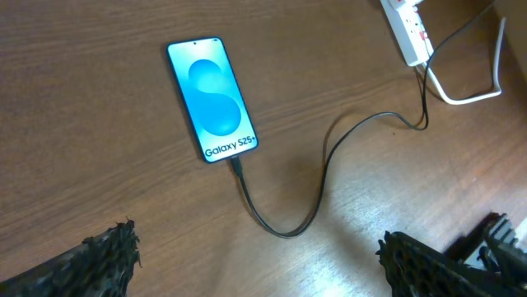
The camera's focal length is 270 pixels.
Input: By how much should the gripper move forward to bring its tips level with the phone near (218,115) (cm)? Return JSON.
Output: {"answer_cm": 25.6}
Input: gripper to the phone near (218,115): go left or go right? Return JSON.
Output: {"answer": "left"}
